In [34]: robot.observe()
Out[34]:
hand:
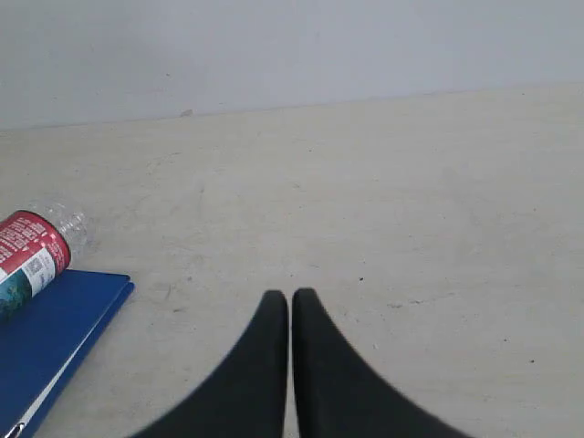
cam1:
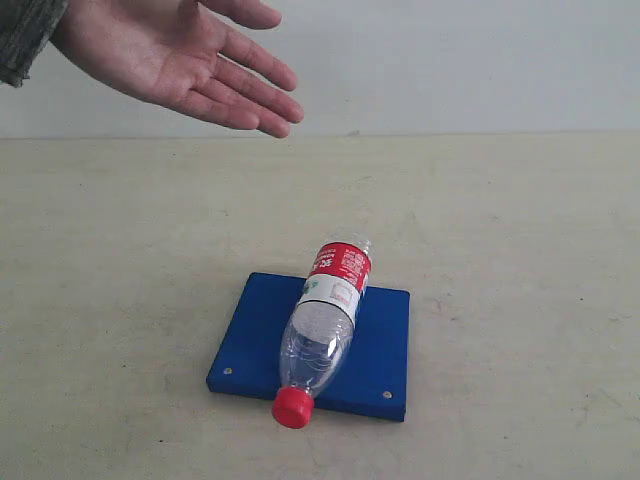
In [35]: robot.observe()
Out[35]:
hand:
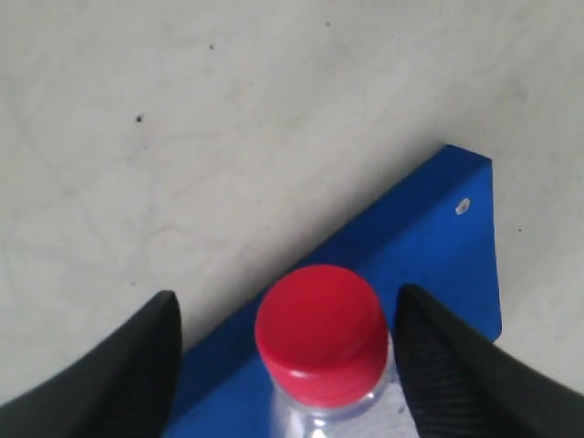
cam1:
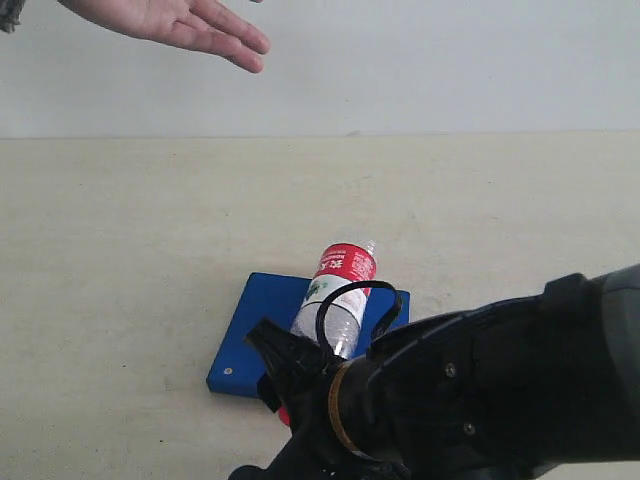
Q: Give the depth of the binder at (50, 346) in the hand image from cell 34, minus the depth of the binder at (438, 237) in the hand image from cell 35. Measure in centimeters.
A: 14.4cm
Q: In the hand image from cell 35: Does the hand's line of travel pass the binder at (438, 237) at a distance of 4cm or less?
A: no
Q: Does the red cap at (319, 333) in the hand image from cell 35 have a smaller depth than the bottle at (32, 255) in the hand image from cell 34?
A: yes
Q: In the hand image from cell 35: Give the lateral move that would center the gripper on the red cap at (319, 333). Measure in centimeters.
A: right 0.5cm
